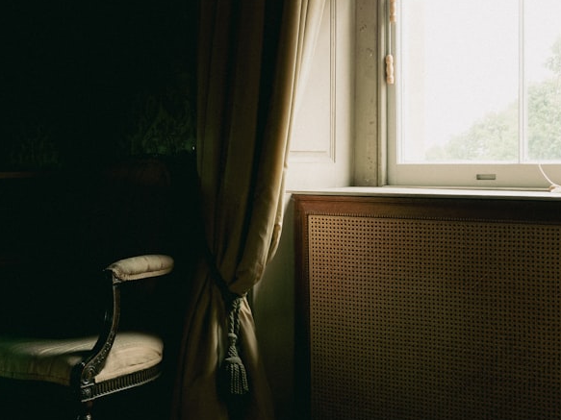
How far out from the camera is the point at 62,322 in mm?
2540

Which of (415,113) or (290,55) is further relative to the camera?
(415,113)

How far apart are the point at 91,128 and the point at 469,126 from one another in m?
1.32

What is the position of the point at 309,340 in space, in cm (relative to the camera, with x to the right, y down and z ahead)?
(9, 43, 277)

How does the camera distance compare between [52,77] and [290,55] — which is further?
[52,77]

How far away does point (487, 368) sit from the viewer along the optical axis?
8.03ft

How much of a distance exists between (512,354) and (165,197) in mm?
1135

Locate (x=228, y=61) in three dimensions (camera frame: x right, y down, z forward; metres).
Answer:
(-0.16, -0.46, 2.63)

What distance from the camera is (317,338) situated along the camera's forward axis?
2.75 meters

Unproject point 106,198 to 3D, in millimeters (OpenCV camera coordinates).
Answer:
(-565, -38, 2716)

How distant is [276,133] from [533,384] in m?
1.03

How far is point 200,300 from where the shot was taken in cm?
263

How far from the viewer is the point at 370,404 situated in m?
2.65

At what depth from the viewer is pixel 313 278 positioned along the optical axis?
2.76 metres

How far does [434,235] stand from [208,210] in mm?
699

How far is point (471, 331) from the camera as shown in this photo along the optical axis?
2.47 meters

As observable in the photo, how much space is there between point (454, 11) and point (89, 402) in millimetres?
1709

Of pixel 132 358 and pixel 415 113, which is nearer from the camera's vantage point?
pixel 132 358

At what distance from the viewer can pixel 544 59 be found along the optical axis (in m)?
2.67

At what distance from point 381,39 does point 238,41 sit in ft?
1.87

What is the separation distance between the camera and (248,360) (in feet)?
8.64
